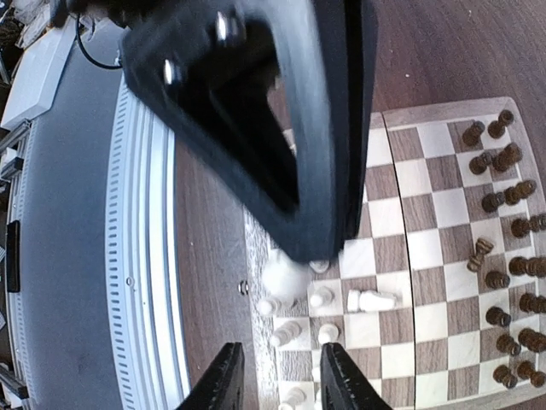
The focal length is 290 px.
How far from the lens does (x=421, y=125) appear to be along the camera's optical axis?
0.232 m

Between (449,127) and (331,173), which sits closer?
(331,173)

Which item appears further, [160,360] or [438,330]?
[160,360]

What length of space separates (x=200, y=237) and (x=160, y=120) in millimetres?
246

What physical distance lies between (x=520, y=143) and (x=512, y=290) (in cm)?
13.3

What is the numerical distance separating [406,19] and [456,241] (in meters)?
0.269

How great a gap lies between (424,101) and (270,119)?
235mm

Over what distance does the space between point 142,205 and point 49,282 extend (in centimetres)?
27.3

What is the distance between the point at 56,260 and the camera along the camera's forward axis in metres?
0.391

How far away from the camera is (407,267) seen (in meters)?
0.215

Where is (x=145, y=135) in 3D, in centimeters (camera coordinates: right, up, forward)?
(-18.3, 9.3, 36.7)

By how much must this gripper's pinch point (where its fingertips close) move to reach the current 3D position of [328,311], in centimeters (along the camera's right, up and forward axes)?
(4.1, -3.6, 13.7)

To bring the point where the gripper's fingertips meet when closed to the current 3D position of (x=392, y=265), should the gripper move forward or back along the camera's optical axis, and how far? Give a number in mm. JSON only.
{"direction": "forward", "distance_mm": 127}

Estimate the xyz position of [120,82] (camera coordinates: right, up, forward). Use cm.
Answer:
(-26.8, 20.6, 41.8)

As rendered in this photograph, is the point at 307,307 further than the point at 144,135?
No

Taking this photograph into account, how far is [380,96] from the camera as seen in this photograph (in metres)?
0.276

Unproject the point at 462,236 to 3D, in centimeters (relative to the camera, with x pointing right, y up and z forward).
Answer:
(15.3, -2.7, 20.5)

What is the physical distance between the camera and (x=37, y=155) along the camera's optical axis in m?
0.482

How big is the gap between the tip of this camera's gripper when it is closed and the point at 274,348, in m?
0.164

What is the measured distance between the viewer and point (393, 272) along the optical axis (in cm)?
21.8

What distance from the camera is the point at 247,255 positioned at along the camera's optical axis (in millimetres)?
263

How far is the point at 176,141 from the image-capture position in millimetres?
349

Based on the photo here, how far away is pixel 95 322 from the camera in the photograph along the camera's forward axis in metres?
0.337

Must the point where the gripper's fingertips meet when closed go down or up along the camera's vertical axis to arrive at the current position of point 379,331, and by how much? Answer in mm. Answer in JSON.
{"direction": "down", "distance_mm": 51}

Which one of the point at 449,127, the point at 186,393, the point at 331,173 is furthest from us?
the point at 186,393

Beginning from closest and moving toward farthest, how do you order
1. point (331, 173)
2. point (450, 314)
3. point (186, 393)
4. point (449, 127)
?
point (331, 173)
point (450, 314)
point (449, 127)
point (186, 393)
